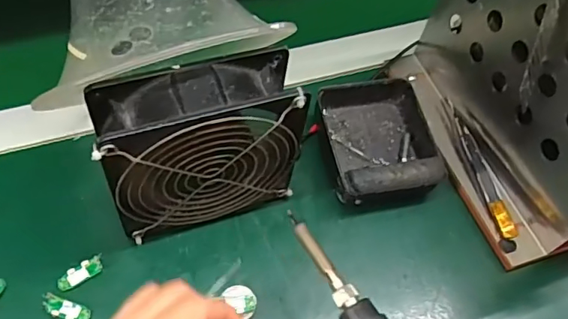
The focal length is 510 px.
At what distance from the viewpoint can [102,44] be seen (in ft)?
0.93

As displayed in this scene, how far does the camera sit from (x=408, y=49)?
0.46m

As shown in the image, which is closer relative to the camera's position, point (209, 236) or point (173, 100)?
point (173, 100)

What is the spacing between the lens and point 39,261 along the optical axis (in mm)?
342

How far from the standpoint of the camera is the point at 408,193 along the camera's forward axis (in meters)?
0.41

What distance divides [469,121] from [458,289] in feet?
0.45

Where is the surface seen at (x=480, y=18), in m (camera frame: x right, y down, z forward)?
(0.142, -0.102, 0.380)

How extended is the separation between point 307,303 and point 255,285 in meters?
0.04

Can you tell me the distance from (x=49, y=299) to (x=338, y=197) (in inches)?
8.34

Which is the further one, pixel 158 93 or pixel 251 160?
pixel 251 160

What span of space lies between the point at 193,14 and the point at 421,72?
24.1 cm

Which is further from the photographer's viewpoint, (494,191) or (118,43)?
(494,191)

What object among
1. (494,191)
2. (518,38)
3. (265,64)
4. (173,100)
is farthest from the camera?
(494,191)

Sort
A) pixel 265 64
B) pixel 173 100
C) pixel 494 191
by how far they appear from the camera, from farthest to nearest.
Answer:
pixel 494 191 → pixel 265 64 → pixel 173 100

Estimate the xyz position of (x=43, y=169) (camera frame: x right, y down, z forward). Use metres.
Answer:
(-0.181, 0.007, 0.379)

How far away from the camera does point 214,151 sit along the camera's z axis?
30.3 centimetres

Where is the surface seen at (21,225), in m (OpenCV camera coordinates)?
(-0.185, 0.047, 0.354)

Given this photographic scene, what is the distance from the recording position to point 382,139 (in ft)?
1.38

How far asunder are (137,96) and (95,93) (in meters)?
0.02

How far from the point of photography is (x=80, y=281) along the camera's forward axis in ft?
1.10

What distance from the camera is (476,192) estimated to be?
15.66 inches

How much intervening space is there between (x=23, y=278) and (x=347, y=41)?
0.34 metres

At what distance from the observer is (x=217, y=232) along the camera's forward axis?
1.213 ft
